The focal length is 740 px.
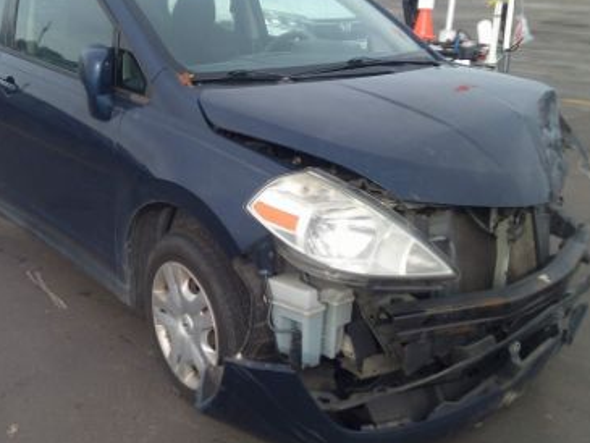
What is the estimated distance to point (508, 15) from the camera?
771 cm

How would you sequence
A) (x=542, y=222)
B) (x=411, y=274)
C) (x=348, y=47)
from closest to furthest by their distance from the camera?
(x=411, y=274)
(x=542, y=222)
(x=348, y=47)

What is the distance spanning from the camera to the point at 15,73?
3.71 metres

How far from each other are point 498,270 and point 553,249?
51cm

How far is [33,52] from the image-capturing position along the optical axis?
12.0 feet

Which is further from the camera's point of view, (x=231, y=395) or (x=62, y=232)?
(x=62, y=232)

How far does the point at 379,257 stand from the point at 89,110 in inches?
60.9

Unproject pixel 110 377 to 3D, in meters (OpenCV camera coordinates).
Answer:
(-0.81, 0.68, 3.24)

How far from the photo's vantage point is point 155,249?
9.58ft

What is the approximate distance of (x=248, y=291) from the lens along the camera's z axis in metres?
2.60

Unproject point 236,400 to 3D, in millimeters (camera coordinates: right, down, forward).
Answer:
(-192, 581, 2439)

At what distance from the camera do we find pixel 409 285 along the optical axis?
234 centimetres

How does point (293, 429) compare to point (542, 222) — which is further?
point (542, 222)

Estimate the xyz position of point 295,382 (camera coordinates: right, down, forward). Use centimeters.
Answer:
(0, 48, 226)

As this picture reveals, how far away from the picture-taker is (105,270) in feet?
11.1

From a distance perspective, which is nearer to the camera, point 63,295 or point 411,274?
point 411,274

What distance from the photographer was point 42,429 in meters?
2.89

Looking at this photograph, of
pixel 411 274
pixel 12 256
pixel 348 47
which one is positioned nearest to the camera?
pixel 411 274

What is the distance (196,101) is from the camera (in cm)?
281

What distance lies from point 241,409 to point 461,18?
20.0 m

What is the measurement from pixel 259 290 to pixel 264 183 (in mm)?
361

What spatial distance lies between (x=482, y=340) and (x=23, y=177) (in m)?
2.51

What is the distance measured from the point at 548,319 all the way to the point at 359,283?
0.90 meters
